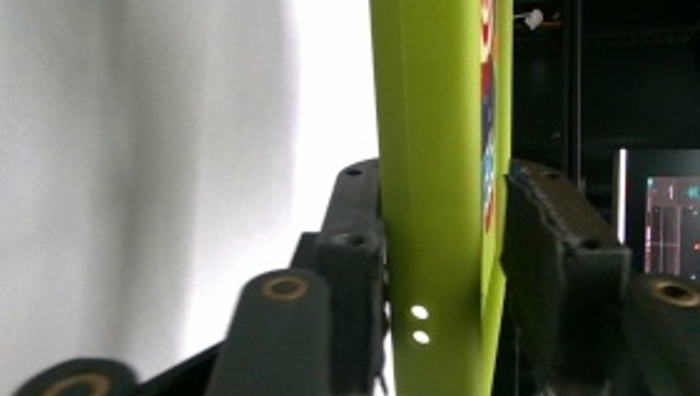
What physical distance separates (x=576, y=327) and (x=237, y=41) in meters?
0.15

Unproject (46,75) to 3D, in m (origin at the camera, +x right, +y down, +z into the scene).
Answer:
(-0.065, -0.026, 0.119)

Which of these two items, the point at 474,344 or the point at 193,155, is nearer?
the point at 474,344

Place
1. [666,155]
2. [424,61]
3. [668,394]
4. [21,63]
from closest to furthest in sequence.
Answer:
[668,394], [424,61], [21,63], [666,155]

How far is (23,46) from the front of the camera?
11.4cm

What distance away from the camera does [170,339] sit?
158mm

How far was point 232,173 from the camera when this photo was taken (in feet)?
0.59

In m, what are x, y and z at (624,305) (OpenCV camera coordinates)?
(0.035, 0.014, 0.068)

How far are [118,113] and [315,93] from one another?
0.359 feet

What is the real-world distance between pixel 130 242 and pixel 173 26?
6.1cm

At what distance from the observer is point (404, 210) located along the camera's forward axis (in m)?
0.09

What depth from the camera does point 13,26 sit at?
112mm

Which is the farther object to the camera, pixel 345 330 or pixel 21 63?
pixel 21 63

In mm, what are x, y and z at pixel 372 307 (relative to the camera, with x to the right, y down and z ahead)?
(3, 16, 79)

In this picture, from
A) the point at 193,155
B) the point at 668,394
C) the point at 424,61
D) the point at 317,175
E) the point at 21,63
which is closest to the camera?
the point at 668,394

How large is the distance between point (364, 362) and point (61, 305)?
0.259 ft

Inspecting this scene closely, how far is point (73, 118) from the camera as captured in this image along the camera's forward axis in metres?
0.13

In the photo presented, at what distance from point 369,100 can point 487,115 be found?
20.8 centimetres

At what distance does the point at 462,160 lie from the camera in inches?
3.18

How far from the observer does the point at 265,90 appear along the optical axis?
0.20m

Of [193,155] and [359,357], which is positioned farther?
[193,155]

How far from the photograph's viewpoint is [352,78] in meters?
0.27

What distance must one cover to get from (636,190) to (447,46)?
138.6 centimetres
